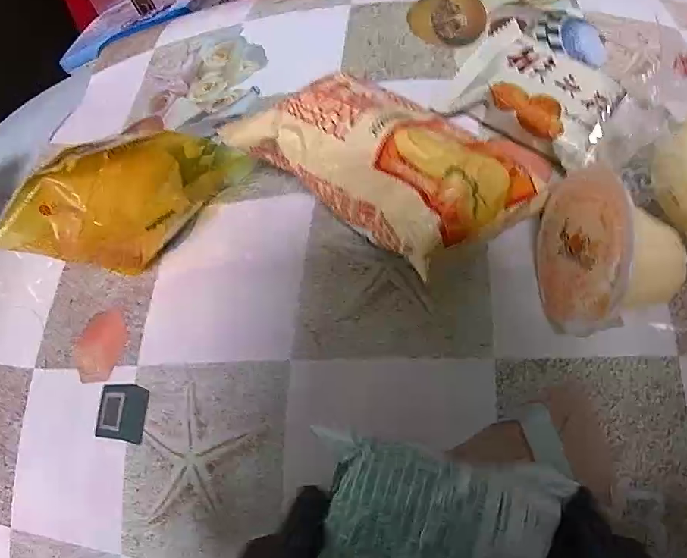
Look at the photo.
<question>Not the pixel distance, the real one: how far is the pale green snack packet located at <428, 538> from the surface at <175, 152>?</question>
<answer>15.8 cm</answer>
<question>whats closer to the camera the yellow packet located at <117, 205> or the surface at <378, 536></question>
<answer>The surface at <378, 536></answer>
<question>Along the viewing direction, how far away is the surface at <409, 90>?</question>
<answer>19.8 cm</answer>
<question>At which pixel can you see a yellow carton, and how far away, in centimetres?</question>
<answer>Not in frame</answer>
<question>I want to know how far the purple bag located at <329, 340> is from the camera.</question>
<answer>Not in this picture</answer>
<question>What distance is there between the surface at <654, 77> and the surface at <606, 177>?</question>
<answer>4.9 cm</answer>
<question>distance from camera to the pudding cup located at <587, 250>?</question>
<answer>11.6 cm</answer>
